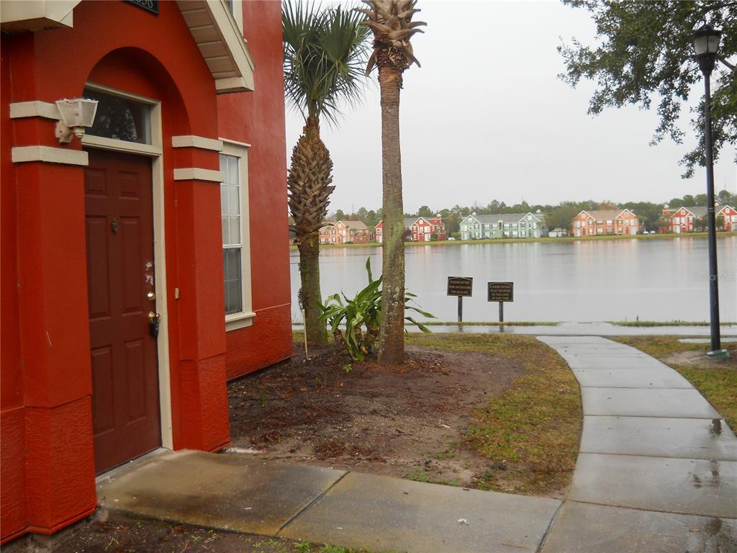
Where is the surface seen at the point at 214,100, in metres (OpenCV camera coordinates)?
(-1.40, -1.60, 6.14)

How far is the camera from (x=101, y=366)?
515 cm

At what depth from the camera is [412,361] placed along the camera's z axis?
10086 mm

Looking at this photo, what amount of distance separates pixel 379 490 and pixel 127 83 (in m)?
3.72

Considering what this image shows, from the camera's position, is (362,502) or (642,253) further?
(642,253)

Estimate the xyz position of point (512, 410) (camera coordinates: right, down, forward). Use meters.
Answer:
(1.67, 1.56, 7.84)

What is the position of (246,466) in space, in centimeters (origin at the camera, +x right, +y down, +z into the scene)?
(-100, 156, 556)

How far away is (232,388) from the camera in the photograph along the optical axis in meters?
8.85

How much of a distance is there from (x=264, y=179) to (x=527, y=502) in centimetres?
648

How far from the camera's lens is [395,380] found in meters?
9.06

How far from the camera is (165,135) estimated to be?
5.73 metres

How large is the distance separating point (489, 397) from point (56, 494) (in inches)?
218

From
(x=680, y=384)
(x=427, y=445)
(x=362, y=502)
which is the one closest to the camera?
(x=362, y=502)

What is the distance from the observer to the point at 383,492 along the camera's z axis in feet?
16.6

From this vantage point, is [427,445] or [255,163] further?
[255,163]

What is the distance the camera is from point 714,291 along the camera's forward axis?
10.8 meters

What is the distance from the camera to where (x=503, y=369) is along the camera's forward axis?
34.4 ft

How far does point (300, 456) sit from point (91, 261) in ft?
8.36

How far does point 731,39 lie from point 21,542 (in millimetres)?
11936

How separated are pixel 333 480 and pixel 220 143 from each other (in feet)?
10.4

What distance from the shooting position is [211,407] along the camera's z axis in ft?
19.5

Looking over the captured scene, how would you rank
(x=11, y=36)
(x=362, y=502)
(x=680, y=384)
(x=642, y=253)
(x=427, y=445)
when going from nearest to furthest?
1. (x=11, y=36)
2. (x=362, y=502)
3. (x=427, y=445)
4. (x=680, y=384)
5. (x=642, y=253)

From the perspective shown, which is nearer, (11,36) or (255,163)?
(11,36)
